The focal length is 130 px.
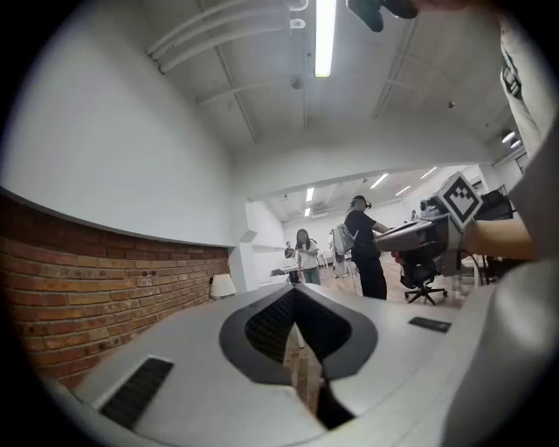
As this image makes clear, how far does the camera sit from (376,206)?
4660 mm

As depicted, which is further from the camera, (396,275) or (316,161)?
(396,275)

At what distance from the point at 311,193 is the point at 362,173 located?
2.115 metres

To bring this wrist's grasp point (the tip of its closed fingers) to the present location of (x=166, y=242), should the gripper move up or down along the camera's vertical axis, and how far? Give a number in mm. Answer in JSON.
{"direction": "down", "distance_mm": 111}

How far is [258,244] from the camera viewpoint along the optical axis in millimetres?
2555

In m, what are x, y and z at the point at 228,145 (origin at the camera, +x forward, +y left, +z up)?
(1.901, 0.953, 1.239)

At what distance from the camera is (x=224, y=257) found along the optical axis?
5.038ft

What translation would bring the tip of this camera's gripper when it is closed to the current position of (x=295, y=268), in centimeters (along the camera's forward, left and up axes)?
(314.2, -23.5, -118.5)

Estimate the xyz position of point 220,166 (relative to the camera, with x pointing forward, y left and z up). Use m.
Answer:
(1.606, 0.890, 0.733)

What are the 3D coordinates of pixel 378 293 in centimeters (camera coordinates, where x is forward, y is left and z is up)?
(117.1, -102.2, -81.7)

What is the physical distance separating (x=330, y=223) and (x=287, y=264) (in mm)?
2649

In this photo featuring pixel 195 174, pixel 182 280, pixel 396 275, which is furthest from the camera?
pixel 396 275

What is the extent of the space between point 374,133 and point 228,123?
2391 millimetres

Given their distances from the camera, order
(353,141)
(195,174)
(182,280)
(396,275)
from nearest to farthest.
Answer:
(182,280) → (195,174) → (353,141) → (396,275)

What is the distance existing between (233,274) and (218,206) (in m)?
0.874

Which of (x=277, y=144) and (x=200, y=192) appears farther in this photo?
(x=277, y=144)

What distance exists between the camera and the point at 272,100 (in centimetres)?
145.6

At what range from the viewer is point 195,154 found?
1.091 m

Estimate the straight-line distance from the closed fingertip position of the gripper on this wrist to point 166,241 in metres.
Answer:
1.041

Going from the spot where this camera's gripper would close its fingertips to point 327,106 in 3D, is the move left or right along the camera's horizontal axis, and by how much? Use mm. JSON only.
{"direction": "right", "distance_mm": 667}

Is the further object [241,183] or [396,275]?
[396,275]

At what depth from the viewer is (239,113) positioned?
1447 mm

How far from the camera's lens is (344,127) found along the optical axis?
6.259 feet

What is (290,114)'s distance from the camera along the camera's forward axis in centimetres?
174.3

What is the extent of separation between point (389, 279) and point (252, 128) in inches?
150.55

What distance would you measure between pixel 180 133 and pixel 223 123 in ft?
2.844

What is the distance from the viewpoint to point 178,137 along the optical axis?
852 mm
